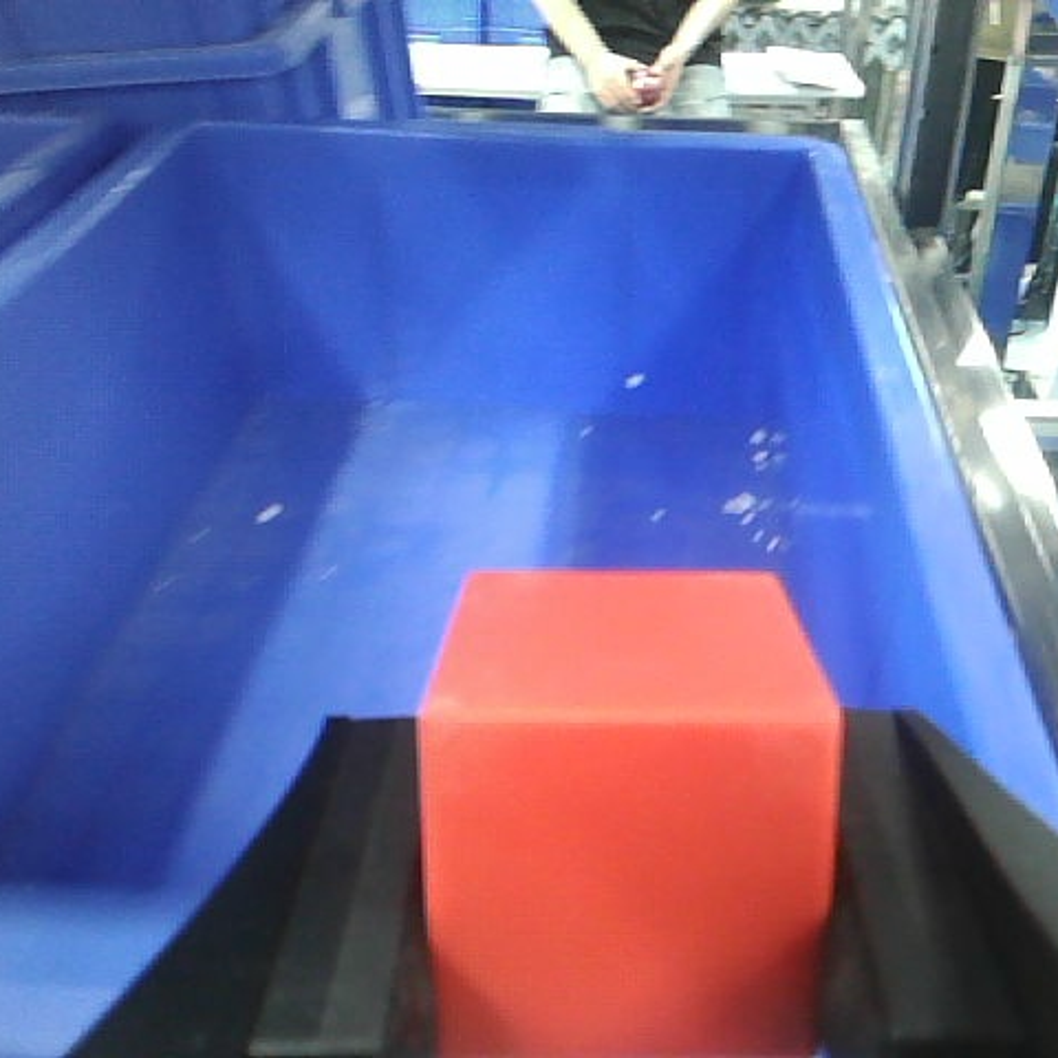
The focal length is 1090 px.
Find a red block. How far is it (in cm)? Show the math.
Position in the image: (624, 796)
Endpoints: (422, 814), (838, 814)
Apparent span = 838 - 422 = 416 px
True span: about 3.2 cm
Depth = focal length * true span / apparent span = 1090 * 3.2 / 416 = 8.4 cm
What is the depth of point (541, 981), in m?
0.074
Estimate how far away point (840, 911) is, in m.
0.085
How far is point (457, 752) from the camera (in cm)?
8.3
